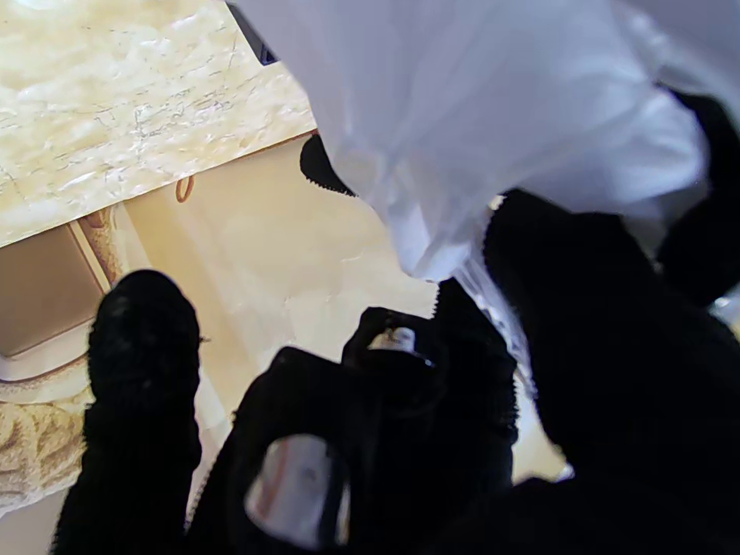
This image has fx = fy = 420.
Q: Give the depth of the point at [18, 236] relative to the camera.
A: 31.8 centimetres.
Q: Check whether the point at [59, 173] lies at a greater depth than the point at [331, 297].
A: No.
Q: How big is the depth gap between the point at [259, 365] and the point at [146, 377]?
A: 28.2 centimetres.
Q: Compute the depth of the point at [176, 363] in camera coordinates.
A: 8.7 centimetres.
